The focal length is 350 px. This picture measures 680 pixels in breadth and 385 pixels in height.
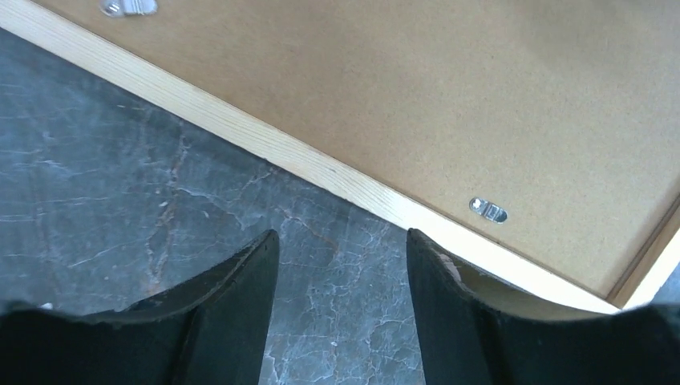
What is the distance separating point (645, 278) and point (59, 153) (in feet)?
1.062

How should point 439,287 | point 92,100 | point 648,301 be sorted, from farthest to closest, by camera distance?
1. point 648,301
2. point 92,100
3. point 439,287

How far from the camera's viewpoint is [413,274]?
0.132 meters

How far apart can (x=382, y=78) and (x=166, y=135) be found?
0.362ft

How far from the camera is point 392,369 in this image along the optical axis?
0.709 feet

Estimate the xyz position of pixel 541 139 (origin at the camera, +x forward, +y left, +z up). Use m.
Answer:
(0.183, -0.104, 0.029)

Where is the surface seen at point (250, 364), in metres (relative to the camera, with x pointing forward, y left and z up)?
(0.104, 0.029, -0.051)

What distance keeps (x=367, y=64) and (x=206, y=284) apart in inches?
4.86

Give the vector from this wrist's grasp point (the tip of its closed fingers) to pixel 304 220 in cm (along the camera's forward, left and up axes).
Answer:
(3.9, 2.0, 0.4)

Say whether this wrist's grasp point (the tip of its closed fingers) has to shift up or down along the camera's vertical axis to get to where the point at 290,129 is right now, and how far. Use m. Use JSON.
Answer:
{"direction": "up", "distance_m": 0.050}

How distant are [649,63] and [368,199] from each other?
0.166 metres

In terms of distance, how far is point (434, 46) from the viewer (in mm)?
166

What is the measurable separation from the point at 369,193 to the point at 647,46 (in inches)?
6.52

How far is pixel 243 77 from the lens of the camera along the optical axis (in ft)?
0.529

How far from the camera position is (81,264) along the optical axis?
180 millimetres

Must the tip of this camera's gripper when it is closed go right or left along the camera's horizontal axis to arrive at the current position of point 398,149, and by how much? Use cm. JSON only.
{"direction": "right", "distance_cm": 2.9}

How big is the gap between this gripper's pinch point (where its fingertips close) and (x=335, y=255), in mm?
49

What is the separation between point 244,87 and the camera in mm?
162

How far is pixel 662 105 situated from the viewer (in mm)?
187

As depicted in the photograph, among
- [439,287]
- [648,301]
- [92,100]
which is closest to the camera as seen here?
[439,287]

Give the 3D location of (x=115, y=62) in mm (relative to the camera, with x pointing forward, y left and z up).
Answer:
(151, 101, 58)

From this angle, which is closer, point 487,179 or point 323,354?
point 487,179

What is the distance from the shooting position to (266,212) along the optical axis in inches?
7.28

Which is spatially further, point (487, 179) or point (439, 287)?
point (487, 179)

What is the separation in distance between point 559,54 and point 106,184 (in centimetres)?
23.8

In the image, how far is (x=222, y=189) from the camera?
0.180 m

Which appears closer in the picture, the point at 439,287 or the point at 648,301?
the point at 439,287
